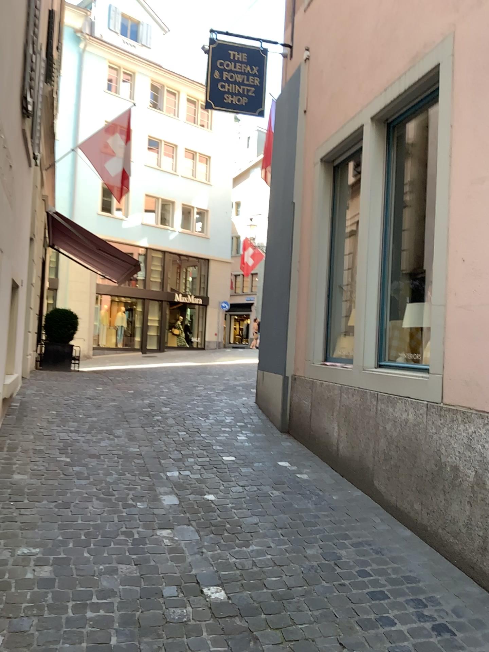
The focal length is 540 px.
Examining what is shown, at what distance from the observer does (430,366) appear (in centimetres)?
349

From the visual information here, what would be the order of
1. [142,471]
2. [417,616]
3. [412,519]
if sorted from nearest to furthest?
1. [417,616]
2. [412,519]
3. [142,471]

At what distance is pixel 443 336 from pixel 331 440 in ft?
5.74

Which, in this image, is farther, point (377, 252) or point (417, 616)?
point (377, 252)

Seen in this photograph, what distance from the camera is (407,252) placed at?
456cm

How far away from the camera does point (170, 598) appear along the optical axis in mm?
2512

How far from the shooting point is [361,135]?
15.0ft

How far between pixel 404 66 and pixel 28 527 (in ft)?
12.6

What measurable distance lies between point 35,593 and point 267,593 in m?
1.07

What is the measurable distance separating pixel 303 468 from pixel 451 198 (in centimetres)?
244

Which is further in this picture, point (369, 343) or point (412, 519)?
point (369, 343)

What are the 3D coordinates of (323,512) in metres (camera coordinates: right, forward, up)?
(0.52, 3.62, -1.25)

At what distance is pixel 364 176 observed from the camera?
4.44m

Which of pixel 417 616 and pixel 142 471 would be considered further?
pixel 142 471

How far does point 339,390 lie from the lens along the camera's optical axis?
465 cm

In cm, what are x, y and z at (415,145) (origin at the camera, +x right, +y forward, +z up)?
(139, 445, 146)

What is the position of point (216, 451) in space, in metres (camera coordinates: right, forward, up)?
(-0.26, 4.87, -1.13)

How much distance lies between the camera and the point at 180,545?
3033 millimetres

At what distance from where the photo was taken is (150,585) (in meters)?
2.59

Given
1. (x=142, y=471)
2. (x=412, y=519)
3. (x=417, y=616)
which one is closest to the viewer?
(x=417, y=616)

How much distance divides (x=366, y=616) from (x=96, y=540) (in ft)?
4.80

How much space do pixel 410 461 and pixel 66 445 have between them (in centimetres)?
276

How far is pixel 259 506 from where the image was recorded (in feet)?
12.0
